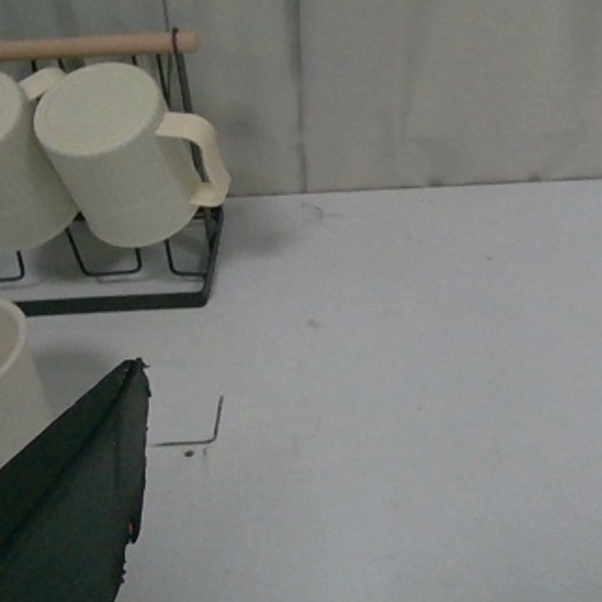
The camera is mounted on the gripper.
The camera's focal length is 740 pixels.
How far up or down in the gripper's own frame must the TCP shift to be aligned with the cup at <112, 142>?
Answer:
11.5 centimetres down
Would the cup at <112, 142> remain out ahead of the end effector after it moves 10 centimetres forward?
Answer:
yep
